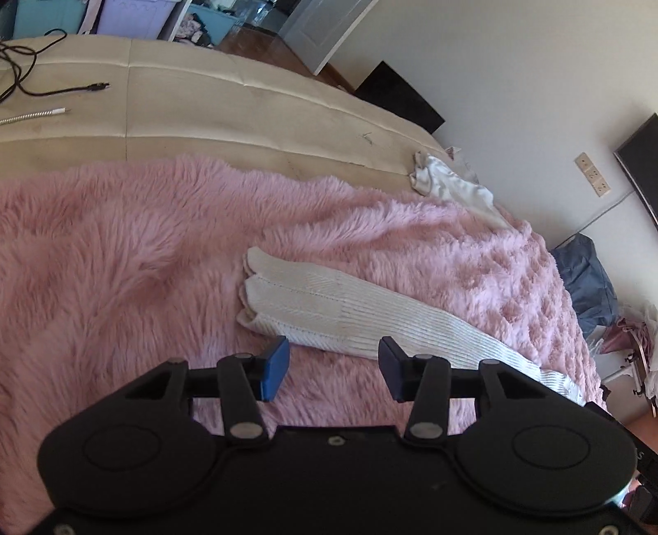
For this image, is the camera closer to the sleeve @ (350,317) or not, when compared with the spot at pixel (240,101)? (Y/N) Y
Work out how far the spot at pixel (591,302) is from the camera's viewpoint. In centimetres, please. Depth: 116.8 cm.
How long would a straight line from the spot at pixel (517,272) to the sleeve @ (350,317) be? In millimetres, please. Around 391 mm, point to point.
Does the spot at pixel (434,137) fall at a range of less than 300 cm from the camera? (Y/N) Y
